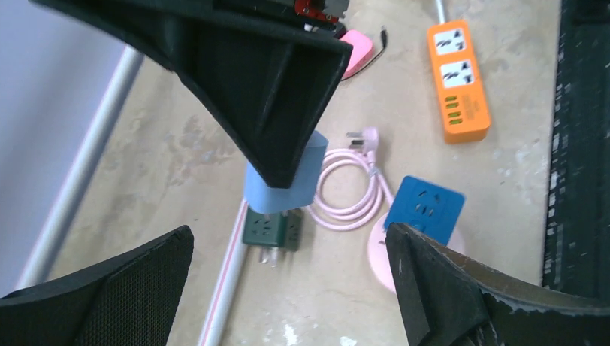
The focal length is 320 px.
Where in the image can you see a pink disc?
[379,249]

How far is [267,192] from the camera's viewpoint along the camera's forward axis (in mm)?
175

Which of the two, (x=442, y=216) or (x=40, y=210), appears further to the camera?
(x=40, y=210)

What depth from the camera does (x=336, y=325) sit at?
0.371 meters

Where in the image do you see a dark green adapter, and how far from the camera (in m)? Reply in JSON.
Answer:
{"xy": [270, 230], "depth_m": 0.377}

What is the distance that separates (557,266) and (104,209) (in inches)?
25.70

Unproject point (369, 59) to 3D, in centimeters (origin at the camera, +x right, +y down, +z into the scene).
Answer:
(9.4, -16.7, 47.2)

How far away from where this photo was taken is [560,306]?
0.053 meters

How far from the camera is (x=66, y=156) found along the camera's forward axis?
0.593 metres

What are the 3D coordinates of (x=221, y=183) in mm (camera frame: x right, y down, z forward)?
(-126, 17, 493)

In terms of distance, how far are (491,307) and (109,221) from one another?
0.611 metres

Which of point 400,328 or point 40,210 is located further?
point 40,210

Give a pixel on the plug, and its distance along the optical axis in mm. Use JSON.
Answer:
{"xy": [306, 190], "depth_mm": 185}

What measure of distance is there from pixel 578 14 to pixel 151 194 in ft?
2.129

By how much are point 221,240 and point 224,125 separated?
1.155ft

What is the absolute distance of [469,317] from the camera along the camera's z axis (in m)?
0.076

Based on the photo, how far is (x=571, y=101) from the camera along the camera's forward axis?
360 millimetres

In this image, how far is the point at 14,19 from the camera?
0.507m

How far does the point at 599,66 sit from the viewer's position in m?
0.361
